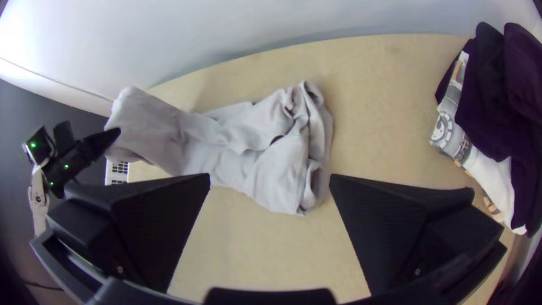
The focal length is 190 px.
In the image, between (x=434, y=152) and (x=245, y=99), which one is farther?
(x=245, y=99)

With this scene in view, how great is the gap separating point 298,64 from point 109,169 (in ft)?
3.865

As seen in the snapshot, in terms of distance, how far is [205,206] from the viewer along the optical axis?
40.6cm

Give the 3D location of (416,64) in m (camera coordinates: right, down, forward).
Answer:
(0.258, -0.116, 0.260)

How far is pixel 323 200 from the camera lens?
0.296 metres

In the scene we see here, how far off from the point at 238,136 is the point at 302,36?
26.5cm

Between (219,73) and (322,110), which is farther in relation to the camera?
(219,73)

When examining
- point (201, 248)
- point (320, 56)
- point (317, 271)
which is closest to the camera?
point (317, 271)

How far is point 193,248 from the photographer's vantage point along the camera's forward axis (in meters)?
0.400

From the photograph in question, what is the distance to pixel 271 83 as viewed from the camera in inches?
15.36

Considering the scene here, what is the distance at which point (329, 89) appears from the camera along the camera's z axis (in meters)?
0.331

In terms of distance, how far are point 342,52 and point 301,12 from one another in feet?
0.385

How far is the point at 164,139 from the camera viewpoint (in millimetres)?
389

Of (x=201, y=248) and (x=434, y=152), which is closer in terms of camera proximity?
(x=434, y=152)

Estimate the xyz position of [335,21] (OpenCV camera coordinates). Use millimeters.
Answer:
(133, -226, 346)

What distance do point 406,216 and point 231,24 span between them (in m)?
0.443

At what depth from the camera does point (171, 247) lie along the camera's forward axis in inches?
2.46

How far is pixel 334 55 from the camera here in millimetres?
339

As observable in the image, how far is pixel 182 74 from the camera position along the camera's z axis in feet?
1.918

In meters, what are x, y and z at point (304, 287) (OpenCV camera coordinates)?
(0.060, 0.293, 0.268)

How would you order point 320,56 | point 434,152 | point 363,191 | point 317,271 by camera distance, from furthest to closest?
point 320,56 > point 317,271 > point 434,152 > point 363,191

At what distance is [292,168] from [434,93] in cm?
27.9

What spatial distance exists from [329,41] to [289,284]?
48.5cm
